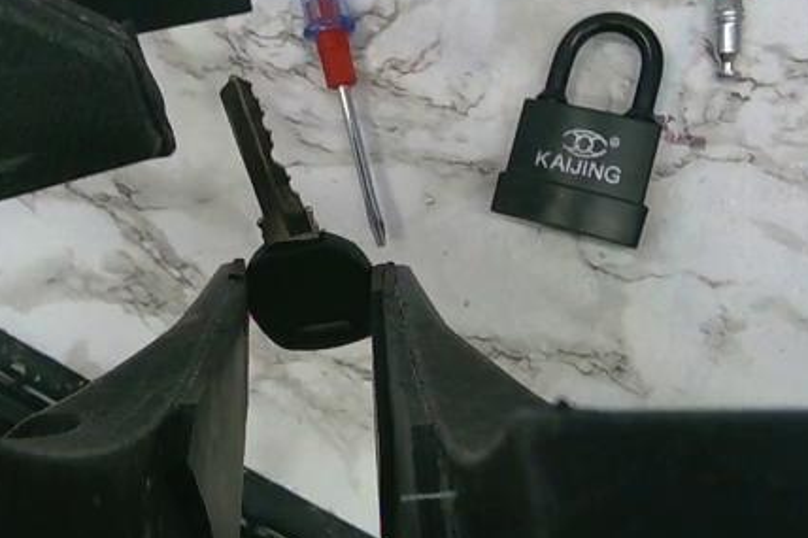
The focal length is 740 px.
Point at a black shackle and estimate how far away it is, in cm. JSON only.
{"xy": [620, 23], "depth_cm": 28.7}
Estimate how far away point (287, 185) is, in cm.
13.7
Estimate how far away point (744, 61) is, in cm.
28.2
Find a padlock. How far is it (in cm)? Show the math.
Position in the image: (578, 174)
Edges: (564, 230), (618, 13)
Size in pixels = √((618 − 564)² + (230 − 13)²) = 224 px
Real size ≈ 8.8 cm
Depth = focal length × real size / size in pixels = 740 × 8.8 / 224 = 29.1 cm
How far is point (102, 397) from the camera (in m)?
0.08
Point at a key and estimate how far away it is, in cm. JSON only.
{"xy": [308, 276], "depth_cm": 14.3}
